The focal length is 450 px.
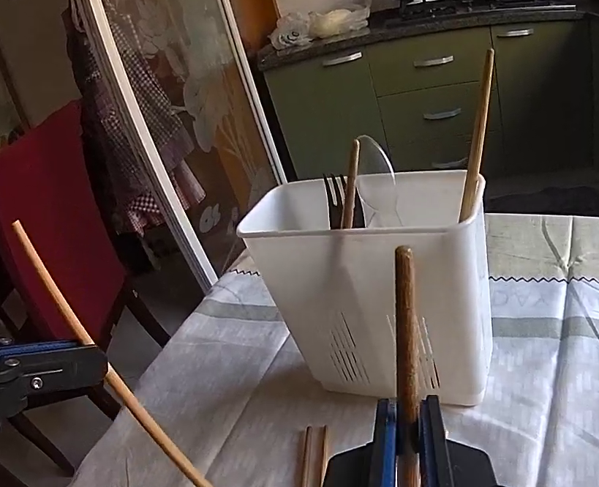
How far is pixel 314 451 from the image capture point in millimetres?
307

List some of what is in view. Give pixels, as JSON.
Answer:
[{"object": "dark brown chopstick", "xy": [406, 327]}]

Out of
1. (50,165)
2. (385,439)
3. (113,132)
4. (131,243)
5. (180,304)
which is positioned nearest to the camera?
(385,439)

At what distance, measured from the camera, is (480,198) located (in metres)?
0.223

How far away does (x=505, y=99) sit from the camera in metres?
1.567

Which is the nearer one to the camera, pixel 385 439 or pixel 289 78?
pixel 385 439

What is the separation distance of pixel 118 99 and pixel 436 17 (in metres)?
1.225

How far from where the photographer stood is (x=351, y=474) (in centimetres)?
8.8

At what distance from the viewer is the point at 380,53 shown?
1.564 metres

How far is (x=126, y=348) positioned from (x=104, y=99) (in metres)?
1.085

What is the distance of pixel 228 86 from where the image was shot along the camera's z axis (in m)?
1.446

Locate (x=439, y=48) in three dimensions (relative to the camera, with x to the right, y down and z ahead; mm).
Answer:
(479, -738, 1510)

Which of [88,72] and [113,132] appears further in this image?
[113,132]

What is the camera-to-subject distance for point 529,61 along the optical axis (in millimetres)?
1457

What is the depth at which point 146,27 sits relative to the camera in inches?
38.86

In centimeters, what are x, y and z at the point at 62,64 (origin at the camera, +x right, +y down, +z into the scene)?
(-149.4, -111.0, 233.5)

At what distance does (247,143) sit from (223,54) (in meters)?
0.329

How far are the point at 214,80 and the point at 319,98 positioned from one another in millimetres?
498
